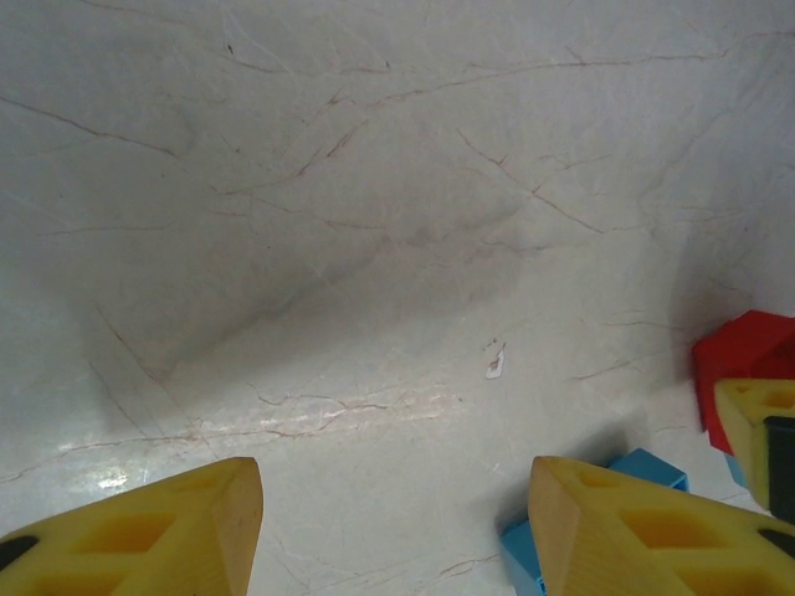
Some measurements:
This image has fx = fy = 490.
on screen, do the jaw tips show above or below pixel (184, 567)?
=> above
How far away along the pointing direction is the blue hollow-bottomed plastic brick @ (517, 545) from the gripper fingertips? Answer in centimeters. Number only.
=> 3.7
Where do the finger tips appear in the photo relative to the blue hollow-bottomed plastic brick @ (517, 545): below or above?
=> above
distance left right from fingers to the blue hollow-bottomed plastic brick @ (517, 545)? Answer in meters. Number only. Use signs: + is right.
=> 0.040
